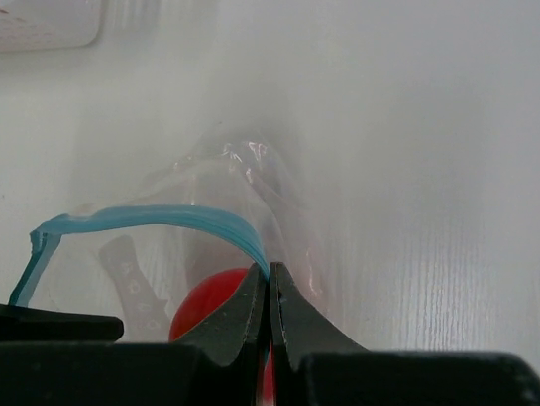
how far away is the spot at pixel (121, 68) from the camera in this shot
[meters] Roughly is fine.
0.32
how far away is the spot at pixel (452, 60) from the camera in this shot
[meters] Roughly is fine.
0.27
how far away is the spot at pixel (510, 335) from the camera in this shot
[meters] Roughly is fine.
0.23
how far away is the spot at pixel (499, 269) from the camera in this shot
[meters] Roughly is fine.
0.24
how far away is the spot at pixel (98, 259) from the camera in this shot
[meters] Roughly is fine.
0.30
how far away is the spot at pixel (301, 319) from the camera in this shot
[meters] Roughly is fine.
0.09
